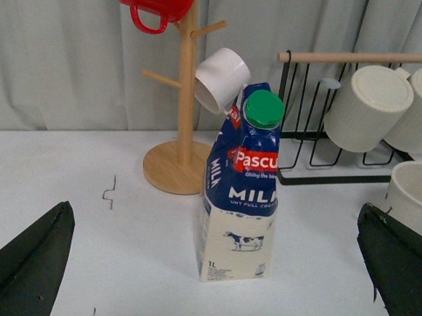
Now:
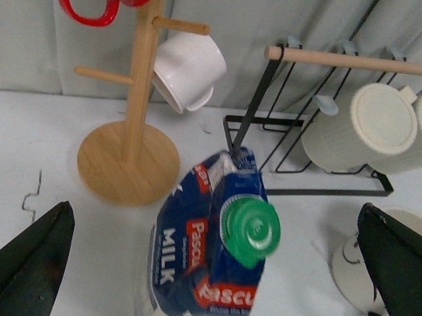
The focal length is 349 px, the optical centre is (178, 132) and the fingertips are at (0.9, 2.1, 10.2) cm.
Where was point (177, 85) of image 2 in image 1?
[216, 88]
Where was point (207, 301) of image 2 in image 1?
[241, 163]
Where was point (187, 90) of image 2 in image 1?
[223, 92]
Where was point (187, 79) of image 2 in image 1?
[223, 84]
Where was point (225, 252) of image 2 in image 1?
[249, 130]
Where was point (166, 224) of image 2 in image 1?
[213, 158]
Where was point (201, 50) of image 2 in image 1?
[230, 62]
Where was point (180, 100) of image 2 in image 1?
[219, 100]
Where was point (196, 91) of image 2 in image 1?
[230, 93]
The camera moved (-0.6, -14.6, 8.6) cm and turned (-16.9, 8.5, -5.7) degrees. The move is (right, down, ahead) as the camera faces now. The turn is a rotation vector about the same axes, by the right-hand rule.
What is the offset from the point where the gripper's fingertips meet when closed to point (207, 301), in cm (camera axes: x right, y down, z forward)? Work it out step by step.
In image 1: (241, 163)
Lens distortion: small
Without the rotation = (241, 163) rotated by (16.9, -8.5, 5.7) degrees = (191, 63)
Disparity in y = 63 - 301 = -238 px
Pixels from centre = 63 - 132 = -69 px
Depth = (focal length * move down - pixels from centre * move ahead) / disparity = (349 * (-14.6) - (-69) * 8.6) / (-238) = (-5095.4 - (-593.4)) / (-238) = -4502 / (-238) = 18.9 cm
Right of the camera = (x - centre x) * depth / focal length = (207 - 178) * 18.9 / 349 = 1.6 cm
Down from the camera = (y - centre y) * depth / focal length = (301 - 132) * 18.9 / 349 = 9.2 cm
From the fingertips = (right, down, depth) - fingertips = (1.6, 9.2, 18.9) - (0.9, 2.1, 10.2) = (0.7, 7.1, 8.7) cm
Between the fingers? no
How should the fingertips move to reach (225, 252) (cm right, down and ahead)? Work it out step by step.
In image 1: (249, 130)
Lens distortion: small
Without the rotation = (249, 130) rotated by (16.9, -8.5, 5.7) degrees = (203, 30)
Disparity in y = 30 - 252 = -222 px
Pixels from centre = 30 - 132 = -102 px
Depth = (focal length * move down - pixels from centre * move ahead) / disparity = (349 * (-14.6) - (-102) * 8.6) / (-222) = (-5095.4 - (-877.2)) / (-222) = -4218.2 / (-222) = 19.0 cm
Right of the camera = (x - centre x) * depth / focal length = (225 - 178) * 19.0 / 349 = 2.6 cm
Down from the camera = (y - centre y) * depth / focal length = (252 - 132) * 19.0 / 349 = 6.5 cm
From the fingertips = (right, down, depth) - fingertips = (2.6, 6.5, 19.0) - (0.9, 2.1, 10.2) = (1.7, 4.4, 8.8) cm
Between the fingers? no
